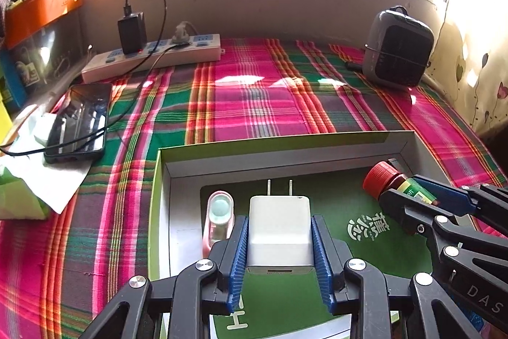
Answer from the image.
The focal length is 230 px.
Ignore everything else; how wide is the white plug adapter located at 279,229?
30 mm
please estimate depth for the shallow box located at 286,149
Approximately 179 mm.
